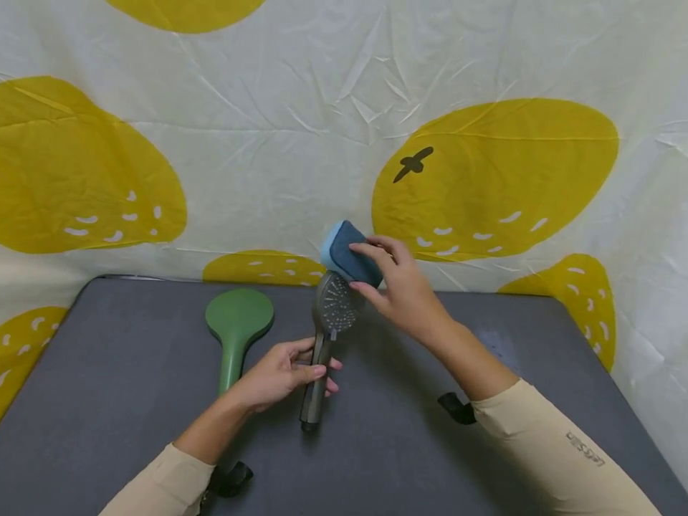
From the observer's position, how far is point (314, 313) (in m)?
0.45

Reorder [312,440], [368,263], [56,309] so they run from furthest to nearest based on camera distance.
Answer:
[56,309]
[312,440]
[368,263]

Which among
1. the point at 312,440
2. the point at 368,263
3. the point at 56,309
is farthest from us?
the point at 56,309

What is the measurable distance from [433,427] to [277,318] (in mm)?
498

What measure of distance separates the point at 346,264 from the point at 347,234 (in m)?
0.04

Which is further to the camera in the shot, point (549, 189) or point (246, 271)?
point (246, 271)

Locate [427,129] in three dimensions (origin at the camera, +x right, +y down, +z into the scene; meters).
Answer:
(0.103, -0.180, 0.442)

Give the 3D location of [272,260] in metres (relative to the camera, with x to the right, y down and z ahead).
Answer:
(-0.138, 0.005, 0.629)

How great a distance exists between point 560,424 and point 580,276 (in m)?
0.44

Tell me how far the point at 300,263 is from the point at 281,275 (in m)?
0.06

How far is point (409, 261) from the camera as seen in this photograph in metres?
0.44

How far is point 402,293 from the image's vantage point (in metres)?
0.41

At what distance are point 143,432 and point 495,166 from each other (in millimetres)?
672

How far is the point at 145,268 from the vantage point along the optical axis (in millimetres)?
658

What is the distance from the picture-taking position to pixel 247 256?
24.40 inches

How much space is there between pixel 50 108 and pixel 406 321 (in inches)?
21.41

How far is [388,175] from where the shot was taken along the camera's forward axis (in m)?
0.49

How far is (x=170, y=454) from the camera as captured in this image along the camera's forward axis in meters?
0.35

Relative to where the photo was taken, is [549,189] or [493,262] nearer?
[549,189]

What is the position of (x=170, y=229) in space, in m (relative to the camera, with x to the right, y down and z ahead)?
(-0.307, -0.056, 0.558)

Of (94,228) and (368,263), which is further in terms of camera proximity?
(94,228)

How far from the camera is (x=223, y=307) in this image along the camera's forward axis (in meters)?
0.61

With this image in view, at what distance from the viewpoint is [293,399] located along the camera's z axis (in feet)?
1.71
